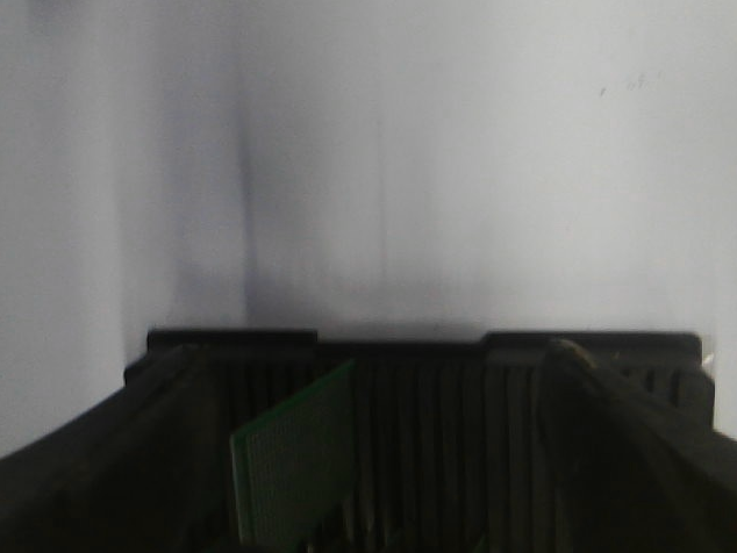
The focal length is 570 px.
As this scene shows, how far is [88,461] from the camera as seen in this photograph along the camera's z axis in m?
0.073

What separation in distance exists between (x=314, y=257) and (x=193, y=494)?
0.192m

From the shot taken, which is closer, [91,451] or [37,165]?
[91,451]

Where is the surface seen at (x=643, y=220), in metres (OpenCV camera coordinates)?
(0.125, -0.026, 0.259)

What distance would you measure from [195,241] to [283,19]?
0.121 metres

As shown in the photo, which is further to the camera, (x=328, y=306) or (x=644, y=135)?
(x=328, y=306)

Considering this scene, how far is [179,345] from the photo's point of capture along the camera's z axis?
30.0cm

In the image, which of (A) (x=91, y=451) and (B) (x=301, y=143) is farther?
(B) (x=301, y=143)

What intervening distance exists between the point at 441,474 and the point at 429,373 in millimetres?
46

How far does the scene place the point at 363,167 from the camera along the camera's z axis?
279mm

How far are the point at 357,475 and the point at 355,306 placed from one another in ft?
0.259

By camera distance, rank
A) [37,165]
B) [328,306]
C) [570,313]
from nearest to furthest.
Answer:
[570,313], [328,306], [37,165]

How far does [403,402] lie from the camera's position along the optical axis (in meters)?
0.252

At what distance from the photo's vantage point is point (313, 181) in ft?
0.934

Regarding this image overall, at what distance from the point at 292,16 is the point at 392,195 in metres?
0.102

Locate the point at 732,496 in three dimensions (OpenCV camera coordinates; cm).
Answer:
(3.9, 2.4, 6.3)

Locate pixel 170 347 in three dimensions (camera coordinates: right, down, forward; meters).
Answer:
(-0.103, 0.037, 0.299)

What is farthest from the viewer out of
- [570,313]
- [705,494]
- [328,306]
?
[328,306]

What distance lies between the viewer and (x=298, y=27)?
27.8cm

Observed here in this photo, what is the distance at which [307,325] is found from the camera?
11.54 inches

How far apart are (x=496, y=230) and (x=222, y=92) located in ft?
0.507

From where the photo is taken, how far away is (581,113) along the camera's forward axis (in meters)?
0.259

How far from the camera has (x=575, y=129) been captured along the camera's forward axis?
0.260 metres
